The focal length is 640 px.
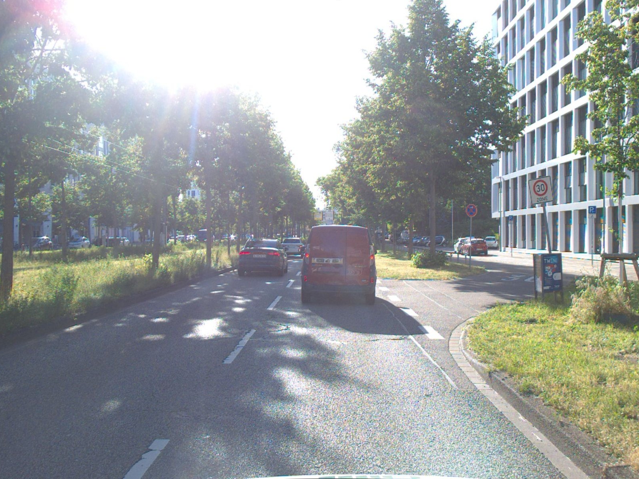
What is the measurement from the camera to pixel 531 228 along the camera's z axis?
184ft

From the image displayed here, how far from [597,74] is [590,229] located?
34445 mm

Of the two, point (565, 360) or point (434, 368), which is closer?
point (565, 360)

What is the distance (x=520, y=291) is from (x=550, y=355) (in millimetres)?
11512

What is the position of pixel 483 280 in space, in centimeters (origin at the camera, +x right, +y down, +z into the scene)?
(586, 140, 2297)

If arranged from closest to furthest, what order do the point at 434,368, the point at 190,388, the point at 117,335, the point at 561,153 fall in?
the point at 190,388 < the point at 434,368 < the point at 117,335 < the point at 561,153

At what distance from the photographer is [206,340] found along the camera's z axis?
9561mm

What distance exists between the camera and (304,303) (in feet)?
47.9

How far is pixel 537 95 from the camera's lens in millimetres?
53232

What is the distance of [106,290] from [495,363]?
9.88 m

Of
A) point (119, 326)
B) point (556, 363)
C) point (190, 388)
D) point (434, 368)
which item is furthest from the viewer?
point (119, 326)

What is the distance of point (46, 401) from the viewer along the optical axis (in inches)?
237

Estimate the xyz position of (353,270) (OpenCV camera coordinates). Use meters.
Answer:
(0.74, 0.64, 14.16)

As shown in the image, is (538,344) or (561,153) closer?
(538,344)

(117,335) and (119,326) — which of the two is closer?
(117,335)

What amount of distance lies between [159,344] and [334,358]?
2.64 m

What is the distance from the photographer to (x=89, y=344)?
9.16m

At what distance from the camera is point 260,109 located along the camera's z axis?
108ft

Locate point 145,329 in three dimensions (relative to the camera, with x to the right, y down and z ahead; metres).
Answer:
(-2.80, 1.39, 10.47)

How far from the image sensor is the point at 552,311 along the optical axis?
1243 cm

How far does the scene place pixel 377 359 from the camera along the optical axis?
8239 millimetres

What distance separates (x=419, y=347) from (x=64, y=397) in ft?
16.2

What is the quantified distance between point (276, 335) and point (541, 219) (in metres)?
47.5
